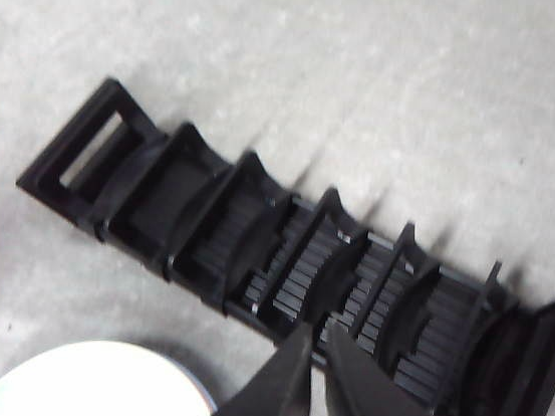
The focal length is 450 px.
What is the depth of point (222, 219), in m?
0.36
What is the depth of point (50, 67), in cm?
51.4
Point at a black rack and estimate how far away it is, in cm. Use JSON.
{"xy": [225, 209], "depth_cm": 36.0}
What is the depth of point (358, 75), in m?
0.45
